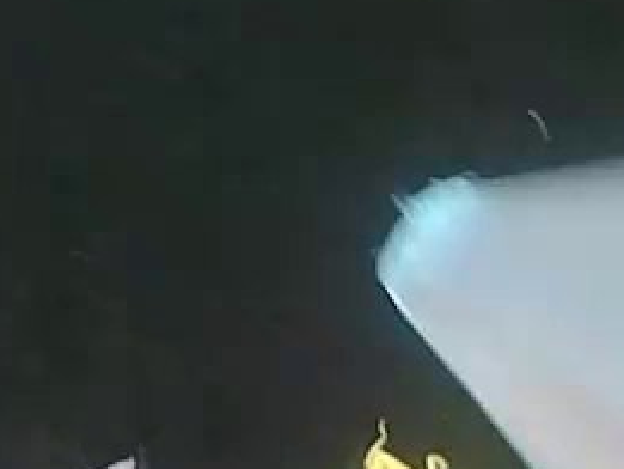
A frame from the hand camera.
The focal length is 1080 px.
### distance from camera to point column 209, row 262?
The depth is 10.7in.

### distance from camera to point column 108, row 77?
The depth is 11.6in.

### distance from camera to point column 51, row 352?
The depth is 10.3in.

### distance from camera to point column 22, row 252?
The depth is 10.8in.

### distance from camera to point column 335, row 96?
The depth is 11.5in.

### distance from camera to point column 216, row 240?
The depth is 10.8in.

